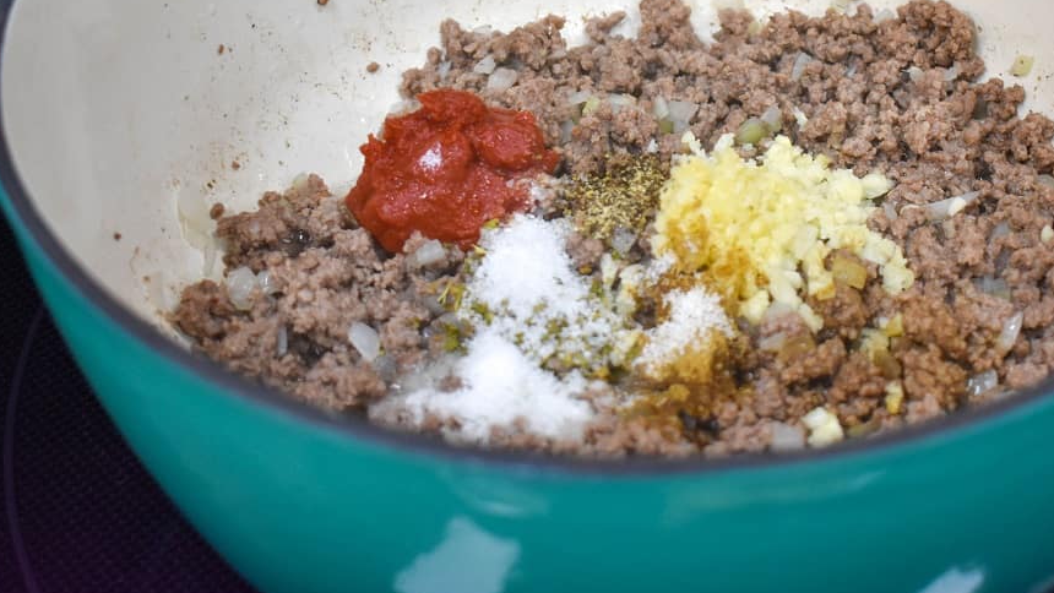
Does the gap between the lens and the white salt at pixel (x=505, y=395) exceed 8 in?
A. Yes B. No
A

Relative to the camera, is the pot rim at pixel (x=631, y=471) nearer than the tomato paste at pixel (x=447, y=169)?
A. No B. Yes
B

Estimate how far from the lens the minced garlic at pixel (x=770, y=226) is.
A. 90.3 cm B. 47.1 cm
B

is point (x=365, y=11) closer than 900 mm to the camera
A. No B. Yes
B

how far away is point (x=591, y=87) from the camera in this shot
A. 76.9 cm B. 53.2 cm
B

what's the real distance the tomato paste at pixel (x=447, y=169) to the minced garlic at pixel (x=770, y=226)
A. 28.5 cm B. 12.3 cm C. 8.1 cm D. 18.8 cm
C

